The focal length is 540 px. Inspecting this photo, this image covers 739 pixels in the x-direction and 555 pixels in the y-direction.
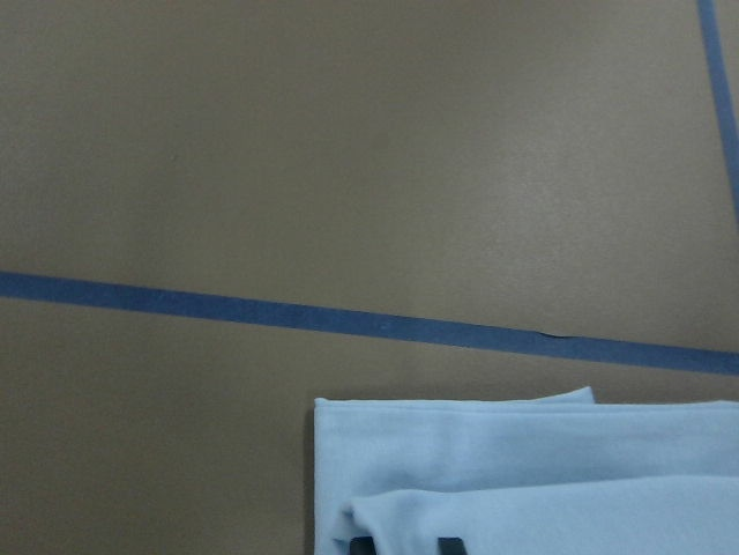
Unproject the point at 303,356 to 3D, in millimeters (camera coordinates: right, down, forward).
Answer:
(-26, 30, 211)

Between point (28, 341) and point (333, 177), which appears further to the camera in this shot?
point (333, 177)

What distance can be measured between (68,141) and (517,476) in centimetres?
23.3

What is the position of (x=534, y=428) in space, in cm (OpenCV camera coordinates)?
(6.2, 5.6, 20.2)

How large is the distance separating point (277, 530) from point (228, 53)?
213 mm

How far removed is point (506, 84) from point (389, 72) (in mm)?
59

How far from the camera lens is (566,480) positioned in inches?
7.81

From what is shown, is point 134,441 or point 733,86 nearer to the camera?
point 134,441

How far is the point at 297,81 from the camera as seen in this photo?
0.846 feet

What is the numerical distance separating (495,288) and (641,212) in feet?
0.268

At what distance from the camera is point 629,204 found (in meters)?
0.247

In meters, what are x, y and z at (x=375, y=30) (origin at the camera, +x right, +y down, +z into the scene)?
(0.003, -0.127, 0.273)

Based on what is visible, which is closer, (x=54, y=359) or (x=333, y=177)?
(x=54, y=359)

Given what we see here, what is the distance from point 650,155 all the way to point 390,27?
14.4 cm

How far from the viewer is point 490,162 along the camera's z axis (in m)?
0.250

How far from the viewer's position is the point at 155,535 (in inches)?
7.27

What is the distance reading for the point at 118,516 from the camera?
0.186m

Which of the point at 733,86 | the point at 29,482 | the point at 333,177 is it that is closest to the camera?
the point at 29,482

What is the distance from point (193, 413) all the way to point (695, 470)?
192mm

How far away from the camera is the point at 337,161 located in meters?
0.244

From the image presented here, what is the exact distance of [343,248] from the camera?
0.750 feet

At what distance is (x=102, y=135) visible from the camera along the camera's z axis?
238mm

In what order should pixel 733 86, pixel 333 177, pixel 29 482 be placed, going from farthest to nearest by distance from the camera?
pixel 733 86 → pixel 333 177 → pixel 29 482
